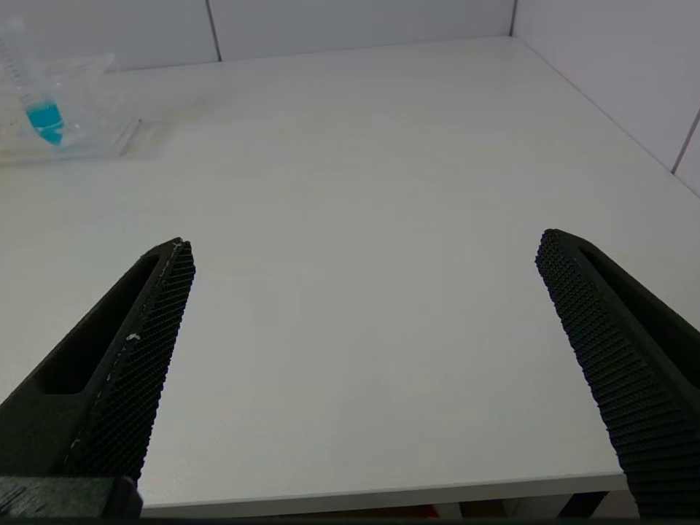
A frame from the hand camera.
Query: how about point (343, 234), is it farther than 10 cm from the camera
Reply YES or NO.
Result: YES.
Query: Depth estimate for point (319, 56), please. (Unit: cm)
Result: ~67.4 cm.
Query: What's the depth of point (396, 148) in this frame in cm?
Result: ~46.7 cm.
